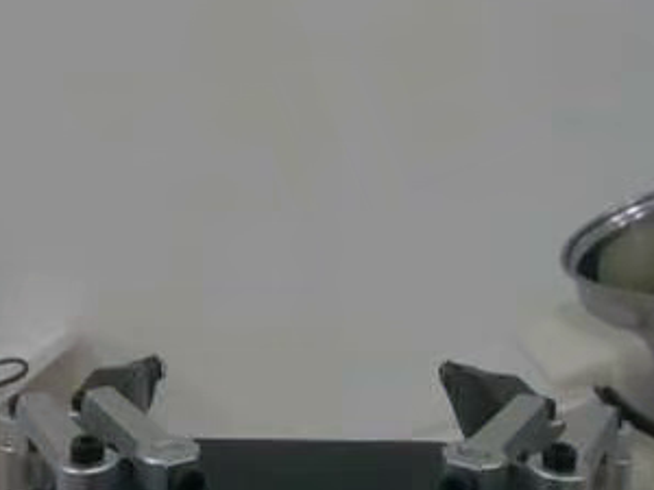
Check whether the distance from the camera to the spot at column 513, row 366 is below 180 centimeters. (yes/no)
yes
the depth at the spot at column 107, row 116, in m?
0.744
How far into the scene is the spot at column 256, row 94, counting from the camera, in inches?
28.7
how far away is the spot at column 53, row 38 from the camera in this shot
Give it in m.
0.737
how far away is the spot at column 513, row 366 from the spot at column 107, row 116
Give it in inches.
19.4
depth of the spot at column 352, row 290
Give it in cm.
74.9
